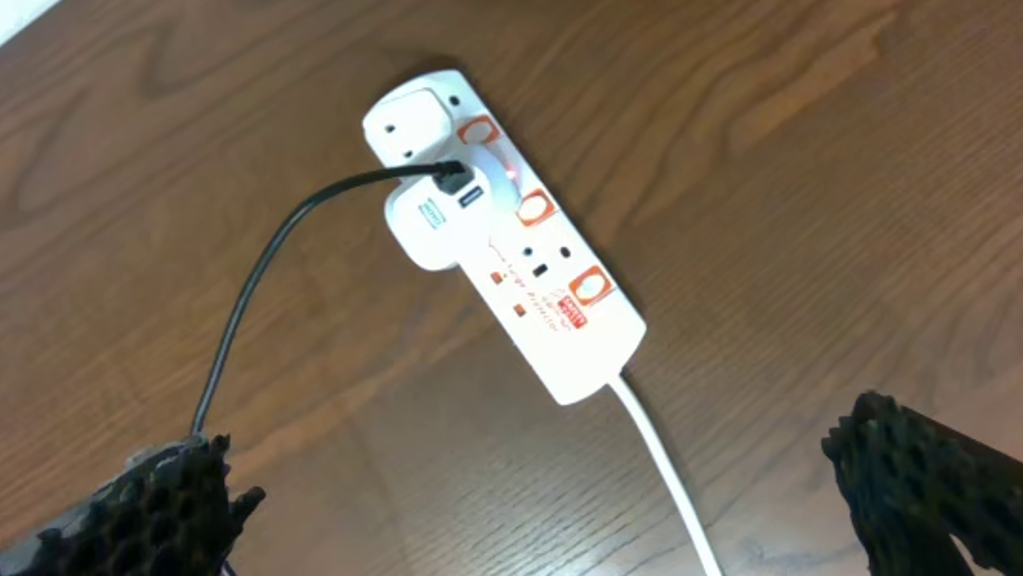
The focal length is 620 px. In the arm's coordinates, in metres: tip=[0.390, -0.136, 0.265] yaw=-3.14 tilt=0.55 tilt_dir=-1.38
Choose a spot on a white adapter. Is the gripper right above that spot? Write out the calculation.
White adapter: pixel (480, 221)
Going straight down, the gripper lands at: (563, 361)
Error right in the image: about -0.042 m
Error up in the image: about 0.074 m
Image right, in the arm's axes = (cos(yaw), sin(yaw)) = (cos(-3.14), sin(-3.14)) = (-1.000, -0.002)
Image up, in the arm's axes = (-sin(yaw), cos(yaw)) = (0.002, -1.000)
Move = error right * image right + error up * image up = -0.042 * (-1.000, -0.002) + 0.074 * (0.002, -1.000) = (0.042, -0.074) m
Target = tip + move = (0.390, -0.136) + (0.042, -0.074) = (0.432, -0.210) m
Length of the move = sqrt(0.042^2 + (-0.074)^2) = 0.085 m
Lined up (within 0.02 m)? 0.085 >= 0.02, so no
